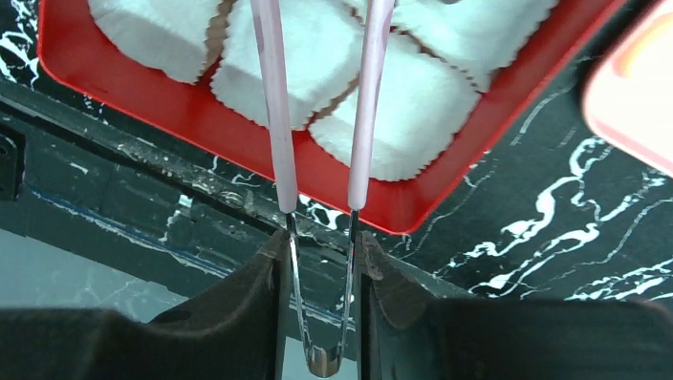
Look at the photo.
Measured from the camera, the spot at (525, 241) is 0.312 m away.
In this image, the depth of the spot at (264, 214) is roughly 0.333 m.
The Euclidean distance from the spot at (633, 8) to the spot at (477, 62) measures 0.081 m.
